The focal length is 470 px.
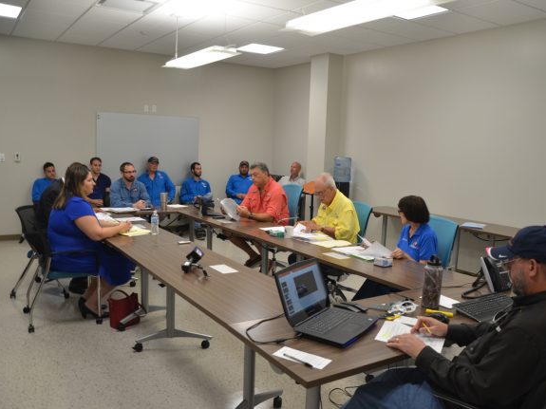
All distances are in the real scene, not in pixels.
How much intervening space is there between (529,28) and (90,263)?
4.95 m

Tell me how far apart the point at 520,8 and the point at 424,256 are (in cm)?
296

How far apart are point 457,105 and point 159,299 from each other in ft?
13.6

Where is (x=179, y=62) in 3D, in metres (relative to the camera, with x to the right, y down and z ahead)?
(-1.03, -1.58, 5.17)

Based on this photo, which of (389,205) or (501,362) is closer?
(501,362)

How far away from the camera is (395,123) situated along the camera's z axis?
257 inches

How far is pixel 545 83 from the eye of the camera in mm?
4864

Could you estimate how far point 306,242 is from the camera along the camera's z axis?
379 centimetres

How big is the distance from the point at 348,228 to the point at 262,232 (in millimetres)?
764

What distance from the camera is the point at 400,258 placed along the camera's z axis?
319cm

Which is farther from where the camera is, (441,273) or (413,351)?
(441,273)

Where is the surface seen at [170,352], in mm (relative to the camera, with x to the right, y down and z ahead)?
(-720, 1040, 3279)

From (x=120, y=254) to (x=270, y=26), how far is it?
3225 mm

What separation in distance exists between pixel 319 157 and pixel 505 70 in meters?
2.92

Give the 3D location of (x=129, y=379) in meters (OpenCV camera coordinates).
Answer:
(-0.89, 1.08, 2.90)

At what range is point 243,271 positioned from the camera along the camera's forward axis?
2894 millimetres

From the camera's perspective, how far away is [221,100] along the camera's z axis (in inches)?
325

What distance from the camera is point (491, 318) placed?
212 cm

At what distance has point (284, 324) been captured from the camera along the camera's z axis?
2010 mm

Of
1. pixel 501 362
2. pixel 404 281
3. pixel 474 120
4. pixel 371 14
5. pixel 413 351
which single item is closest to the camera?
pixel 501 362

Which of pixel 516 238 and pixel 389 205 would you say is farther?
pixel 389 205

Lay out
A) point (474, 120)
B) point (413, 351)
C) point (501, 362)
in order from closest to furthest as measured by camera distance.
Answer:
point (501, 362) → point (413, 351) → point (474, 120)

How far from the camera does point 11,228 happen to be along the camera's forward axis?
683 centimetres
